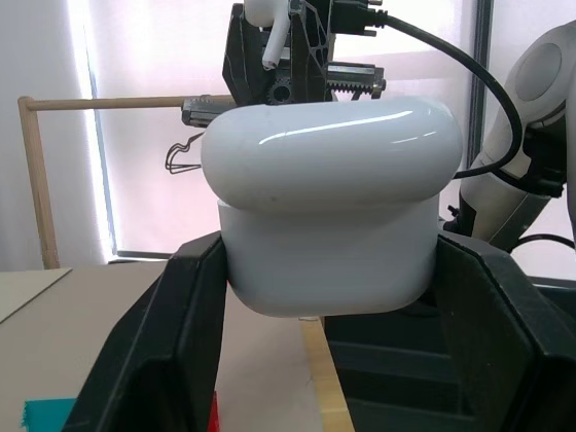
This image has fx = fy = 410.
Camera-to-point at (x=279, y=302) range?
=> roughly 9.4 cm
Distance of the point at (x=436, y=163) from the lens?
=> roughly 7.7 cm
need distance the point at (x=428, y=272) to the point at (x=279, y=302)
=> roughly 3.6 cm
